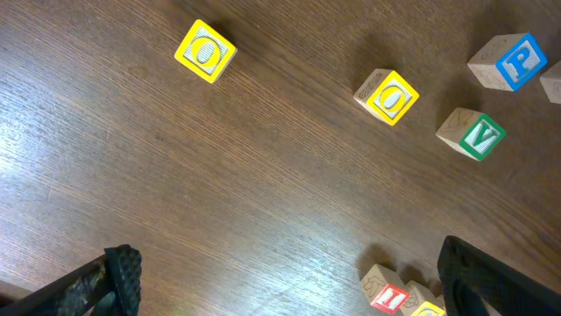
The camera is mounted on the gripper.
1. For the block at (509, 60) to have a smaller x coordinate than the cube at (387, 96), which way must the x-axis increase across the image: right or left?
Left
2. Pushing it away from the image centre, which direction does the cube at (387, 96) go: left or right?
Right
